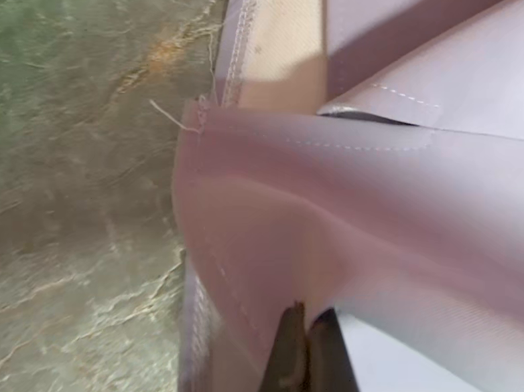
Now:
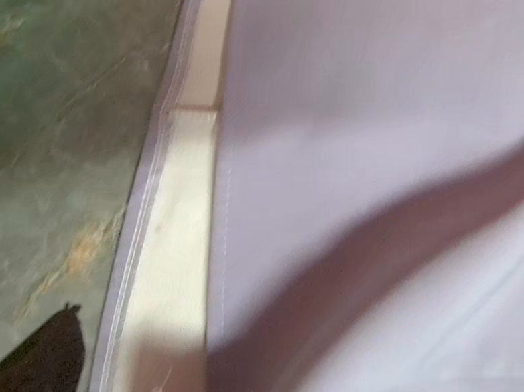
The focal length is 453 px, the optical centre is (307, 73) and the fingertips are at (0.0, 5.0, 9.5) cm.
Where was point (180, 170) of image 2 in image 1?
out of view
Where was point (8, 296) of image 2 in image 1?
[88, 93]
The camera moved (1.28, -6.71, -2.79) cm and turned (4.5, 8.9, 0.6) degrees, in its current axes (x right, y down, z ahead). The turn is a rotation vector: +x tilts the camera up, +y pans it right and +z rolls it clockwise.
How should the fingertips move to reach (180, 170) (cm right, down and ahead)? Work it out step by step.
Match in image 1: out of view, so can't triangulate
Estimated depth ≈ 21.4 cm
Right of the camera ≈ -6.0 cm
Down from the camera ≈ 4.3 cm
Offset = (right, down, depth) − fingertips = (-6.0, 4.3, 21.4) − (0.0, 5.0, 9.5) = (-6.0, -0.7, 11.9) cm
Between the fingers? no
